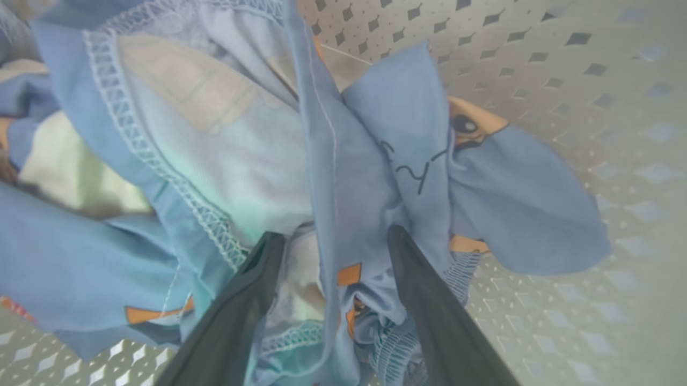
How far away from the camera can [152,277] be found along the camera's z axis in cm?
9.5

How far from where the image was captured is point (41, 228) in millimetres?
84

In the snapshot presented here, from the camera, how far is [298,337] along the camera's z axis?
9.4cm

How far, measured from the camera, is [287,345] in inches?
3.70

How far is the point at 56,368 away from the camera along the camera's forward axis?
129 millimetres

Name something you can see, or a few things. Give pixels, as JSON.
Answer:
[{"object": "clothes", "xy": [376, 160]}]
